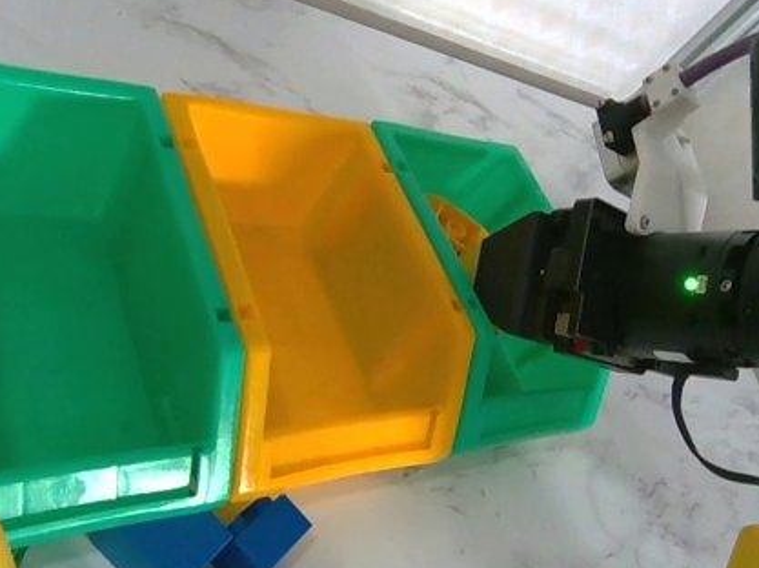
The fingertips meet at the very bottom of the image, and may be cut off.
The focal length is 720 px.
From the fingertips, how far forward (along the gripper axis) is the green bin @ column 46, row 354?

~19.4 centimeters

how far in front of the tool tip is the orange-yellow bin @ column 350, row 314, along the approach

~28.0 centimeters

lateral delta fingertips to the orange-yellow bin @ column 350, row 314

left: 1.2 centimeters

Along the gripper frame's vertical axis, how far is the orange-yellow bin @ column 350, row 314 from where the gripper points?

down: 11.0 centimeters

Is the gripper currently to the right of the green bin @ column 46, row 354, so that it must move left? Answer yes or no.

yes

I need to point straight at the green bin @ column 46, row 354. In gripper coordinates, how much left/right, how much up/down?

left: 14.1 centimeters, down: 8.5 centimeters

